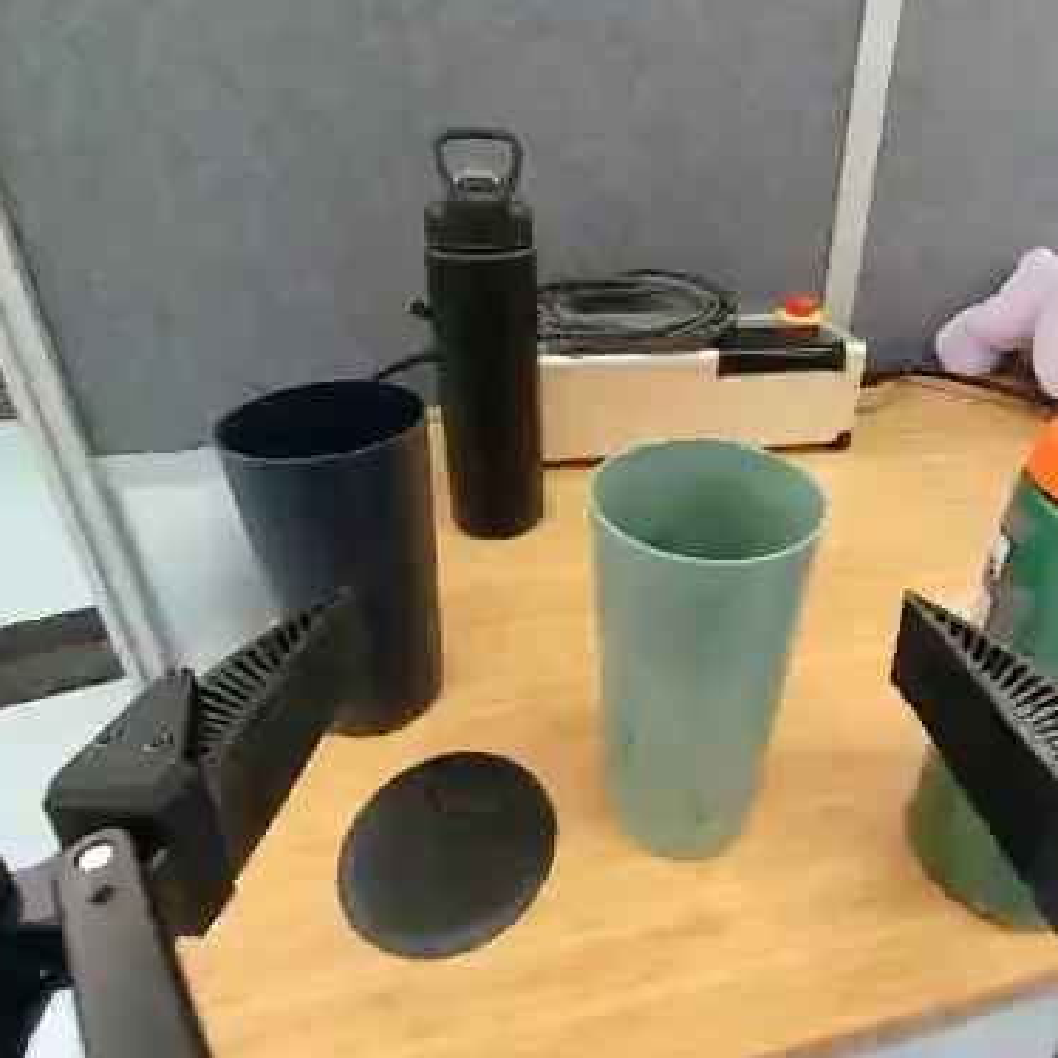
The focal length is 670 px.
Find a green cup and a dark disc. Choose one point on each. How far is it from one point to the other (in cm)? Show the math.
Green cup: pixel (702, 524), depth ≈ 29.9 cm
Dark disc: pixel (451, 850), depth ≈ 29.5 cm
Offset in the image plane ≈ 18.0 cm
Depth offset = 29.9 - 29.5 = 0.4 cm
Distance = √(offset in the image plane² + depth offset²) = √(18.0² + 0.4²) = 18.0 cm
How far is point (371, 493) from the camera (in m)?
0.282
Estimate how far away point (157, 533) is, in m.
0.771
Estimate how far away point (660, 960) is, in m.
0.260
